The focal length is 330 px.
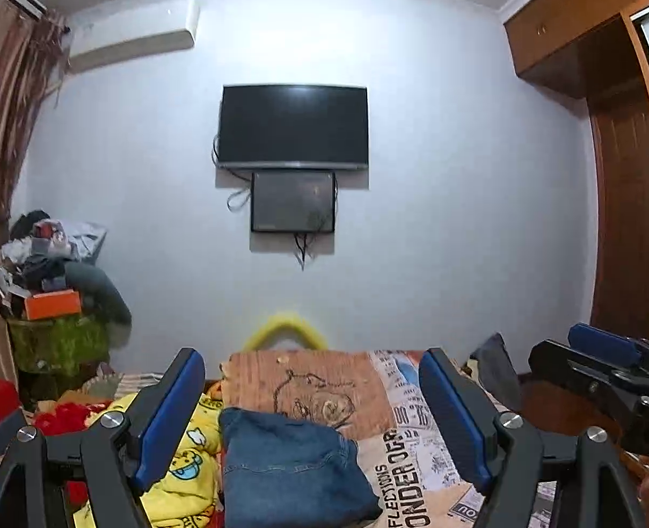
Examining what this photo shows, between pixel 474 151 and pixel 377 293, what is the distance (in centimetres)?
98.4

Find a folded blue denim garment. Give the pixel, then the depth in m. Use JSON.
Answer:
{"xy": [292, 471], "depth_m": 0.471}

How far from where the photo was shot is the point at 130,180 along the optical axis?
58.86 inches

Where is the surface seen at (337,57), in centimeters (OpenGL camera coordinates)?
(8.2, 111.6, -154.0)

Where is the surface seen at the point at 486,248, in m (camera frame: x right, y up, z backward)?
(0.929, 0.091, -1.737)

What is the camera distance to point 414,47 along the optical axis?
62.06 inches

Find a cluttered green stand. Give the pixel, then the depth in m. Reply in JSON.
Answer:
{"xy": [53, 339], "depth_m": 1.076}

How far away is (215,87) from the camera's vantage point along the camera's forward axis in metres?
1.491

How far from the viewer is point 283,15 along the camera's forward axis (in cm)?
147.5

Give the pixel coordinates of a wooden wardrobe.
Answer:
(628, 221)

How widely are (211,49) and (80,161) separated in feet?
3.194

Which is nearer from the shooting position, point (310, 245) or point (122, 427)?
point (122, 427)

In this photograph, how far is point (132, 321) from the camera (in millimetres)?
1565

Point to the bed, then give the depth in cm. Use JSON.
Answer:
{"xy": [418, 490], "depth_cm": 45.4}

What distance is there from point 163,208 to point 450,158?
154.1 cm

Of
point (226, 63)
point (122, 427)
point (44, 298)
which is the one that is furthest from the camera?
point (226, 63)

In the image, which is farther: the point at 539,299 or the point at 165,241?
the point at 539,299

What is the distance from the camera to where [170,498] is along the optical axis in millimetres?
393

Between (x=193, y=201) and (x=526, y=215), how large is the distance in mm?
1912

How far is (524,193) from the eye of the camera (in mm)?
1737

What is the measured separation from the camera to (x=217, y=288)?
160.4 centimetres

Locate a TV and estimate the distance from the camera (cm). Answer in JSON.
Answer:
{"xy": [293, 127], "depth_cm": 149.3}
